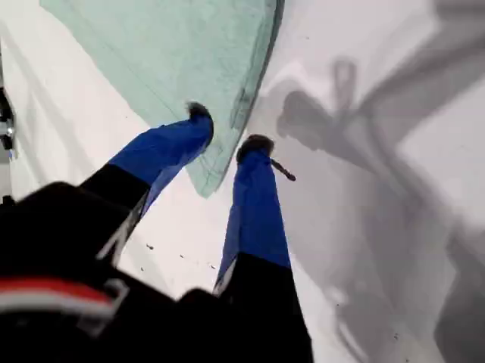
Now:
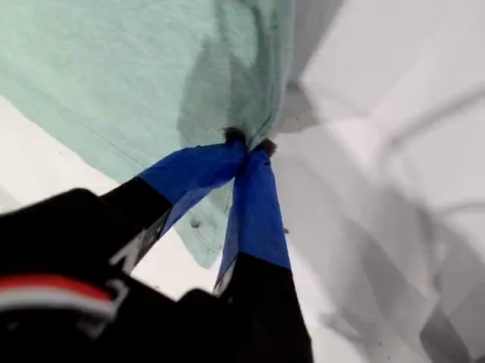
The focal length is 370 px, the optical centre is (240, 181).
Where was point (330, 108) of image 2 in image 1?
[320, 30]
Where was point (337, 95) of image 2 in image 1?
[328, 12]
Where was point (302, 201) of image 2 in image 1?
[293, 156]
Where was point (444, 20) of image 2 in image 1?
out of view
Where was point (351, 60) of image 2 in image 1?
out of view
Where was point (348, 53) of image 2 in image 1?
out of view
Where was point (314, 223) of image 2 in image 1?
[305, 184]
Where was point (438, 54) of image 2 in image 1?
out of view
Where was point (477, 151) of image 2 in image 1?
out of view
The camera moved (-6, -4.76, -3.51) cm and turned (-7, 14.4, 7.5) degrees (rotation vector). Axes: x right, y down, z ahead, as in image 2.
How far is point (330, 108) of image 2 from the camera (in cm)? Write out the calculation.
Same point in image 1: (320, 30)
Lens distortion: small
Corrected for the turn = (320, 30) rotated by (7, -14.4, -7.5) degrees = (204, -26)
Disparity in y = -26 - 108 = -134 px
Pixels from centre = -26 - 181 = -207 px
Depth = (focal length * move down - pixels from centre * move ahead) / disparity = (370 * (-4.76) - (-207) * (-3.51)) / (-134) = (-1761.2 - 726.57) / (-134) = -2487.77 / (-134) = 18.6 cm
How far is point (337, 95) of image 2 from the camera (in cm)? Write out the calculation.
Same point in image 1: (328, 12)
Lens distortion: small
Corrected for the turn = (328, 12) rotated by (7, -14.4, -7.5) degrees = (209, -46)
Disparity in y = -46 - 95 = -141 px
Pixels from centre = -46 - 181 = -227 px
Depth = (focal length * move down - pixels from centre * move ahead) / disparity = (370 * (-4.76) - (-227) * (-3.51)) / (-141) = (-1761.2 - 796.77) / (-141) = -2557.97 / (-141) = 18.1 cm
